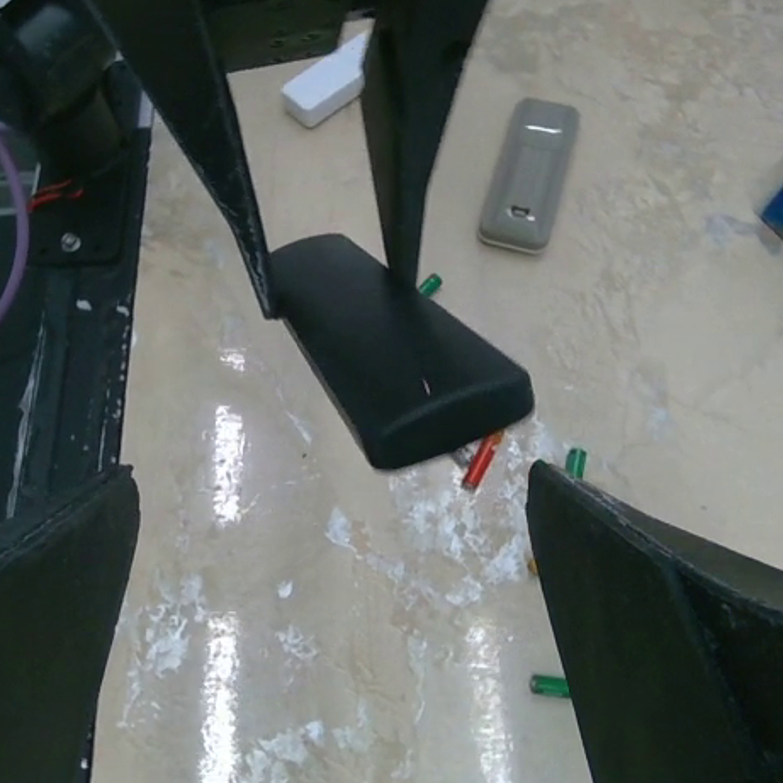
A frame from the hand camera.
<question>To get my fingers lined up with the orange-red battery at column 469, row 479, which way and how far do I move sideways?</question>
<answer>Estimate: 81 millimeters to the right.</answer>
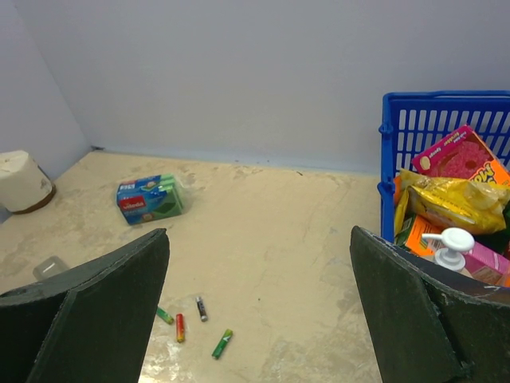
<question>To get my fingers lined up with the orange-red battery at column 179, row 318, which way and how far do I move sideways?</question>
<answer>Estimate: 127 millimeters to the left.</answer>
